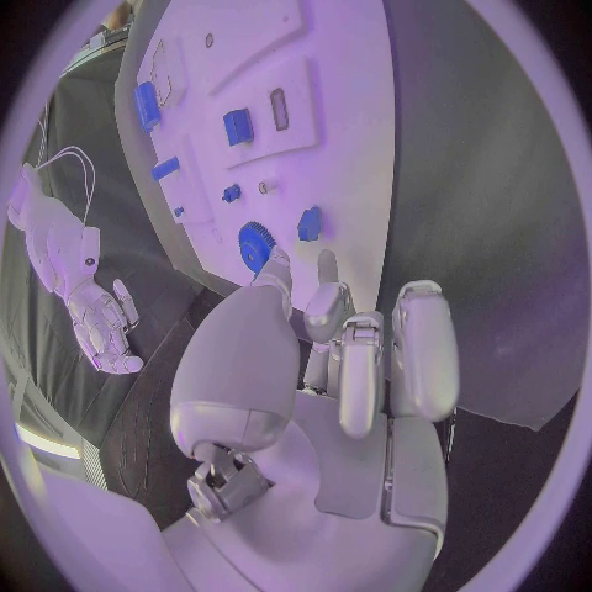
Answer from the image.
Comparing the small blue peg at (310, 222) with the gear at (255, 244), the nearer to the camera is the small blue peg.
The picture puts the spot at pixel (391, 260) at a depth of 128 millimeters.
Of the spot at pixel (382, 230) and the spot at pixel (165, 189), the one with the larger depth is the spot at pixel (165, 189).
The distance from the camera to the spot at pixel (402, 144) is 78 millimeters.
